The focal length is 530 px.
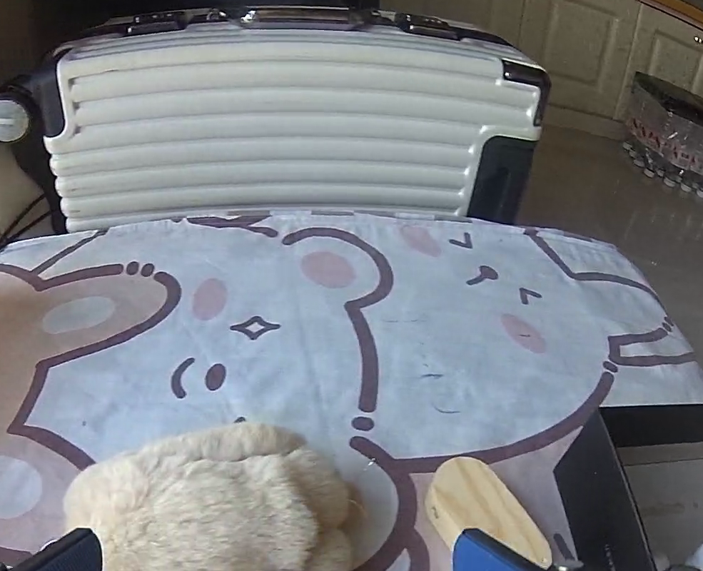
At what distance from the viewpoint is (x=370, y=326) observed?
1.378ft

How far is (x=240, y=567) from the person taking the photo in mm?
208

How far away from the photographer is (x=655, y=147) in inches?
48.08

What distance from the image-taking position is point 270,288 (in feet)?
1.455

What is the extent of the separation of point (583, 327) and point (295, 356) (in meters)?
0.263

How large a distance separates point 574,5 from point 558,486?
1.321 metres

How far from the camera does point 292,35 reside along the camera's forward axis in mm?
446

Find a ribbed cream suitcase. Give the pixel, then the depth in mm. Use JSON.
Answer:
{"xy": [278, 132], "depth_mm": 478}

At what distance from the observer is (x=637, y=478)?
1.078 ft

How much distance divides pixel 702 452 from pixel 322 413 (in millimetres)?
307

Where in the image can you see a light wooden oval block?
(488, 517)

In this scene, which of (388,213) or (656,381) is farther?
(388,213)

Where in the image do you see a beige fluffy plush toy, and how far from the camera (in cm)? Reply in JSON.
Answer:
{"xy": [231, 524], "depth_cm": 21.3}

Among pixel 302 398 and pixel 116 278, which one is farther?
pixel 116 278

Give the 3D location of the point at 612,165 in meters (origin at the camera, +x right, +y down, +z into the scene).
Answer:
(0.691, -0.348, 1.279)

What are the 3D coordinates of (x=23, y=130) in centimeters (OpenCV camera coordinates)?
(-29.4, -16.4, 42.1)

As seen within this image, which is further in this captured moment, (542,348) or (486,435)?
(542,348)

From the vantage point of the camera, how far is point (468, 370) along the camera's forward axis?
0.394 m

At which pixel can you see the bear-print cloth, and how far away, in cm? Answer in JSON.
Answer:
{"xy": [278, 316], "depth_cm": 41.9}

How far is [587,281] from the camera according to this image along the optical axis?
20.16 inches

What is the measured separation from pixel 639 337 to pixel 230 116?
426mm
